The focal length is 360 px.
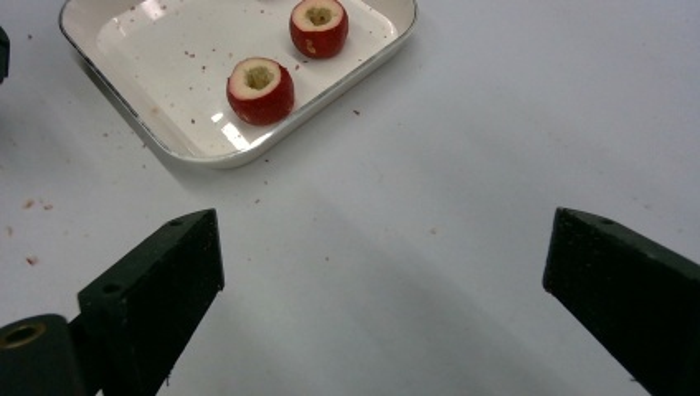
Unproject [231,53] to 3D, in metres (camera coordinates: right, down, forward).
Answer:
(-0.064, -0.078, 0.194)

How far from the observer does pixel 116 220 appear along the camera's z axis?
15.5 centimetres

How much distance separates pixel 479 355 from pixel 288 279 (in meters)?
0.08

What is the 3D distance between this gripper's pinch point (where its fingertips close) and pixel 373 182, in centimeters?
5.2

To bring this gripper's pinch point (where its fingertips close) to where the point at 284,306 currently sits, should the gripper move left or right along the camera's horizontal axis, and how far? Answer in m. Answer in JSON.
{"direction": "left", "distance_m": 0.034}

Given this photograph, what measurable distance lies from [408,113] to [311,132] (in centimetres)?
5.0

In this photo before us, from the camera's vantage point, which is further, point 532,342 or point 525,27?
point 525,27

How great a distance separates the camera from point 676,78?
0.19 meters

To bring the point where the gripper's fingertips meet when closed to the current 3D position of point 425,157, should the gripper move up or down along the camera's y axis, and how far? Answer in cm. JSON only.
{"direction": "up", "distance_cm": 2.5}

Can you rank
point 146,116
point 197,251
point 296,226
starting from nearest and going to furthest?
point 197,251 → point 296,226 → point 146,116

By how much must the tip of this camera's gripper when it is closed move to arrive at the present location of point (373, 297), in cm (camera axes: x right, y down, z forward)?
(0.1, 3.3, 2.8)

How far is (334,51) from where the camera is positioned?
18.6 cm

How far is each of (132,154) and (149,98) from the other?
0.03m

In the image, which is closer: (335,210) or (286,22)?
(335,210)

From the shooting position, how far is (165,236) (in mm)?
76

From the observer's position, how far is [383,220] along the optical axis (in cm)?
15.5

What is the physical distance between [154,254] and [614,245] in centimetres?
9.1

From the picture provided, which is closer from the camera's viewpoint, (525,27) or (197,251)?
(197,251)

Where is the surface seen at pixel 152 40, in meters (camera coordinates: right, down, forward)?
(-0.111, -0.088, 0.200)

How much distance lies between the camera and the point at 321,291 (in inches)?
5.57

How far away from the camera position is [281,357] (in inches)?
5.16

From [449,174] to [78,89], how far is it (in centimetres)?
19.6

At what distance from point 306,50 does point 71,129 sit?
0.405 feet

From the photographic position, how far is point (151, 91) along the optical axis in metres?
0.18

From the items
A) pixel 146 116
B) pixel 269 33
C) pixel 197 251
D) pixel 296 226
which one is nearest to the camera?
pixel 197 251

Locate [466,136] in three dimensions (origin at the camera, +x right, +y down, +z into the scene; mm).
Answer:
(57, -30, 174)

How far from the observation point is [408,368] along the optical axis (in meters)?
0.13
